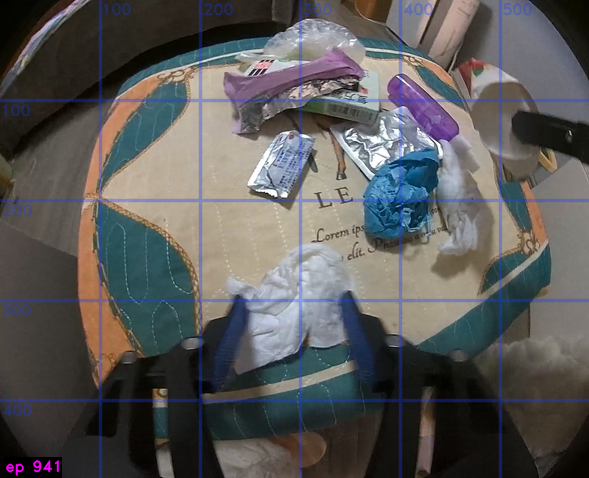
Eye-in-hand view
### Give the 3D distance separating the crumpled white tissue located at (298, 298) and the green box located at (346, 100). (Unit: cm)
15.1

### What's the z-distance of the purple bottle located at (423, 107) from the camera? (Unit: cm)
16.4

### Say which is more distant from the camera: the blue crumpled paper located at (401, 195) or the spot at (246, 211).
spot at (246, 211)

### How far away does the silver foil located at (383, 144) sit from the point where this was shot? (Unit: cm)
15.9

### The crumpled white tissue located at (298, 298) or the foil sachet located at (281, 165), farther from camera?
foil sachet

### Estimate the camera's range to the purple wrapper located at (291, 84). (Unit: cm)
13.9

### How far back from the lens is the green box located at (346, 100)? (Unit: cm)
15.0

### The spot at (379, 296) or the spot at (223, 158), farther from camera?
spot at (223, 158)

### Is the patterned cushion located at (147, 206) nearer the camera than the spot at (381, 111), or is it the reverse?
patterned cushion located at (147, 206)

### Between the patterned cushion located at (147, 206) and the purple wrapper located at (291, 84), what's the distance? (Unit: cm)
13.9

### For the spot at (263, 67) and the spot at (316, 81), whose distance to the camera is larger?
spot at (263, 67)

